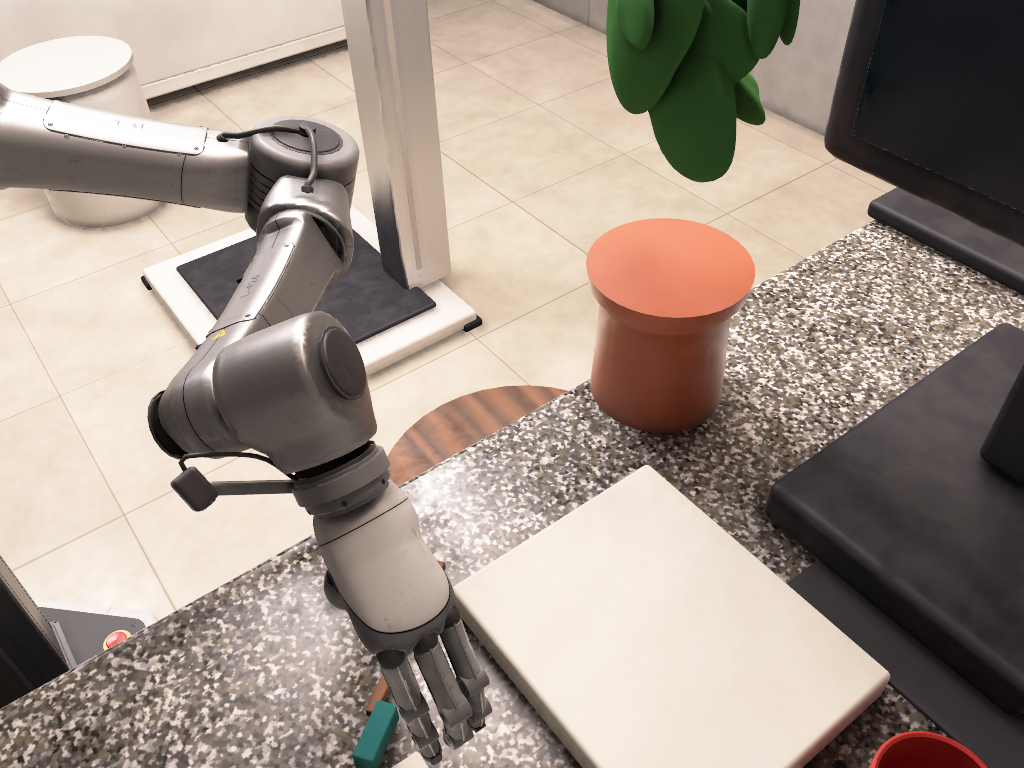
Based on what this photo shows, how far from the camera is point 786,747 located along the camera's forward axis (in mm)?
673

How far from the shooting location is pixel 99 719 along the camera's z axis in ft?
2.429

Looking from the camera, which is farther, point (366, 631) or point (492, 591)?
point (492, 591)

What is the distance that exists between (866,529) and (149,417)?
2.005ft

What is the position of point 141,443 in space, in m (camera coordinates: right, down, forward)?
(-0.927, 0.149, 2.205)

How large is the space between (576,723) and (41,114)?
67.9 centimetres

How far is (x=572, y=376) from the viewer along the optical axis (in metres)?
2.339

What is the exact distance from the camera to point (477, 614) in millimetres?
764

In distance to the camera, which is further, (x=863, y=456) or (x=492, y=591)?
(x=863, y=456)

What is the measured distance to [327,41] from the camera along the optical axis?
12.399 feet

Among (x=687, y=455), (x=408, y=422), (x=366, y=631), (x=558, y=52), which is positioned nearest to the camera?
(x=366, y=631)

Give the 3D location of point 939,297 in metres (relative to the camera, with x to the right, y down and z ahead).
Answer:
(0.541, -0.109, 1.115)

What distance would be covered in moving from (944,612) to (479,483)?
0.442 metres

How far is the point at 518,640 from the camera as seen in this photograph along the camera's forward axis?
744 millimetres

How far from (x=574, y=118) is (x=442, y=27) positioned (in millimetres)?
1071

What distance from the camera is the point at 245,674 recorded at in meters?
0.766

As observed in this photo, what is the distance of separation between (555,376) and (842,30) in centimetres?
167.3

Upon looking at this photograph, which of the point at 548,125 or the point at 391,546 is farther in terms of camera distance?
the point at 548,125

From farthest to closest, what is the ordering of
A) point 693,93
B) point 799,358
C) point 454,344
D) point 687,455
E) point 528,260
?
point 528,260, point 454,344, point 799,358, point 687,455, point 693,93

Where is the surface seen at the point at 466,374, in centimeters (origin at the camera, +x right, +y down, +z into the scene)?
(-12.2, -2.5, 235.6)

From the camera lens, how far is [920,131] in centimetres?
72.1

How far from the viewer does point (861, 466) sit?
0.853 meters

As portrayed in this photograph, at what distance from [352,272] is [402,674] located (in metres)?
2.125
